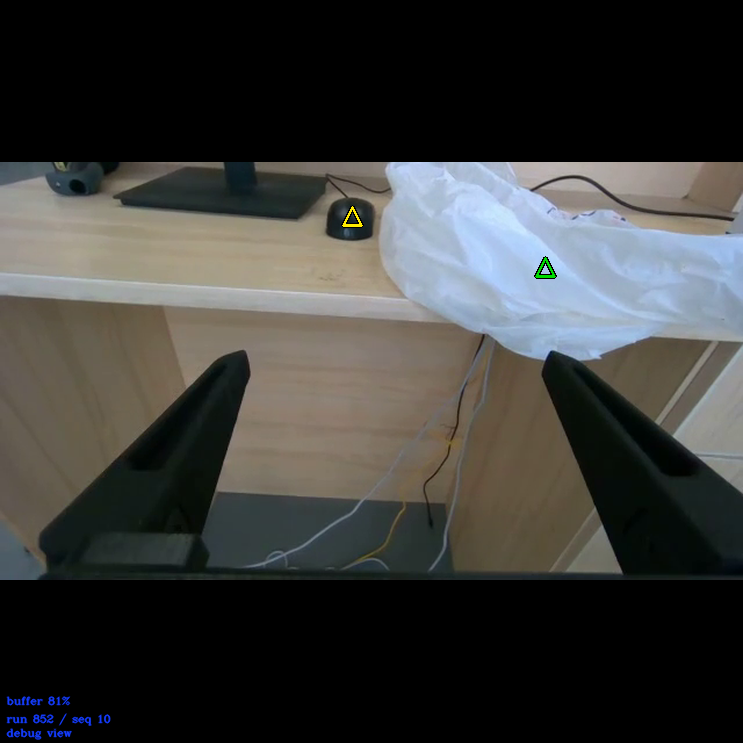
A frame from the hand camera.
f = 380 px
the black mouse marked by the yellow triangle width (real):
0.049m.
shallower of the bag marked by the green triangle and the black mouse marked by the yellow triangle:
The bag.
